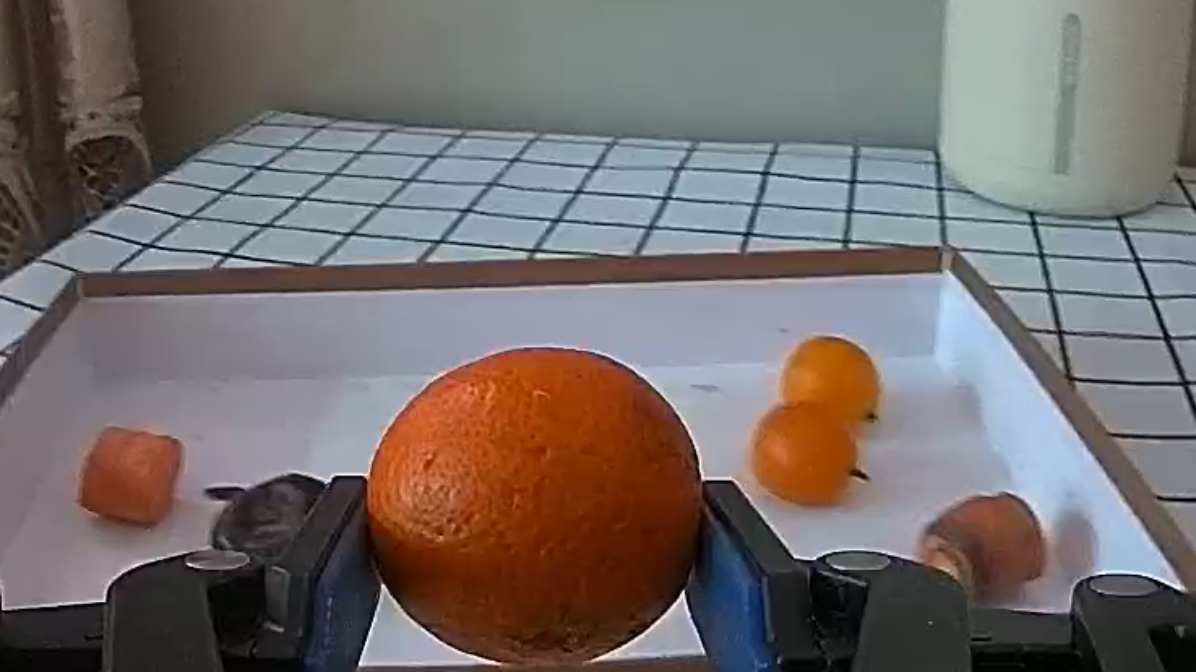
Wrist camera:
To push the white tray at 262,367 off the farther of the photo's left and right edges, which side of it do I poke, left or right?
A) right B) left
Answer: B
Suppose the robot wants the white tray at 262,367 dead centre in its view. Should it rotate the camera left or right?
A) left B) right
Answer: A
